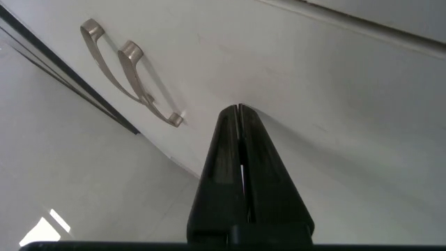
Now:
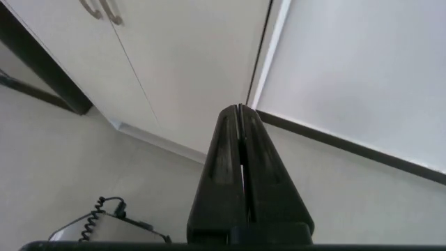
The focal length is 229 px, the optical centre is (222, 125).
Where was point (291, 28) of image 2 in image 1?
out of view
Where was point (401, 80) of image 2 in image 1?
out of view
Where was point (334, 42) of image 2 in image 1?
out of view
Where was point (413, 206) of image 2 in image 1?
out of view
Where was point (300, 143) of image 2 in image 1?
out of view
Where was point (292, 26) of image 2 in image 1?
out of view
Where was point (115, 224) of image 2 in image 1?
out of view
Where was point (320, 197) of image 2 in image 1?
out of view
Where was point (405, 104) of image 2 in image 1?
out of view
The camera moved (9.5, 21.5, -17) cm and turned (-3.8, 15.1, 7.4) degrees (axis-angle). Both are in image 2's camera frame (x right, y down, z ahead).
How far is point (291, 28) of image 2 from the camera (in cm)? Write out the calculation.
In image 1: out of view, so can't triangulate
Depth by eye ≈ 59.3 cm
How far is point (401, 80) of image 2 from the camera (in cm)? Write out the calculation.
In image 1: out of view, so can't triangulate
Depth by eye ≈ 60.9 cm
